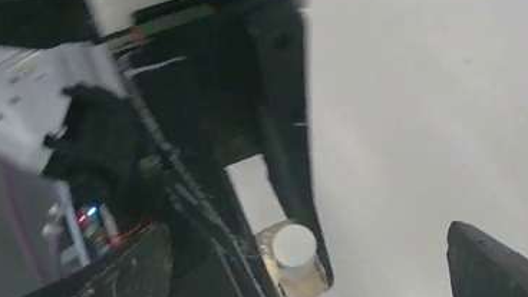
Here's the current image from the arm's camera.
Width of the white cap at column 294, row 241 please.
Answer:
0.6 inches
